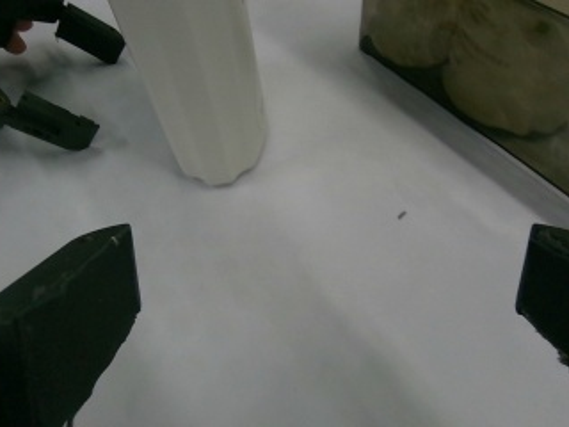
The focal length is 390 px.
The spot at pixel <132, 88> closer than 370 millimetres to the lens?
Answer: yes
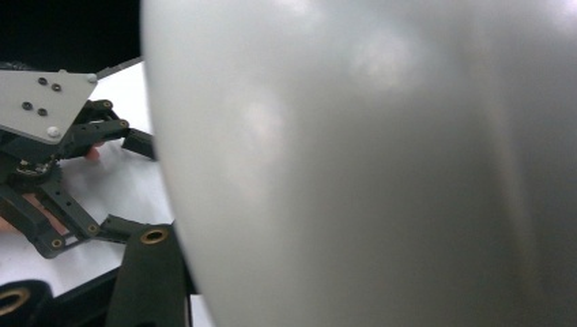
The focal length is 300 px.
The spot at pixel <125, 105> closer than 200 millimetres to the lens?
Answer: no
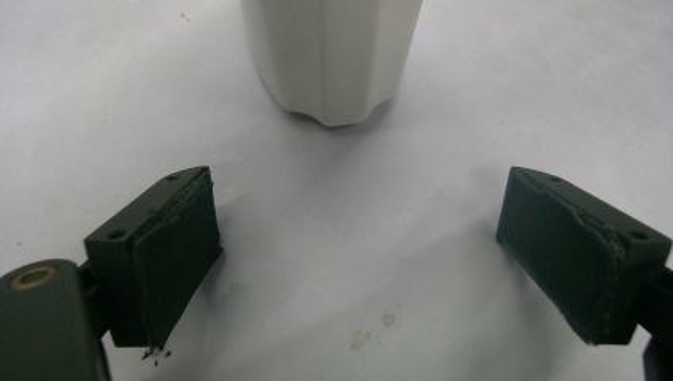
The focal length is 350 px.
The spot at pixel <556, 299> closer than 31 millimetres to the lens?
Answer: no
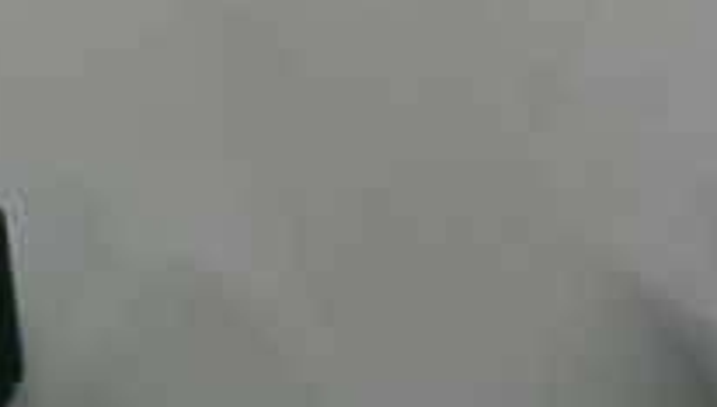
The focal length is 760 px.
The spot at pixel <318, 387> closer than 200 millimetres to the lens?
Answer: yes
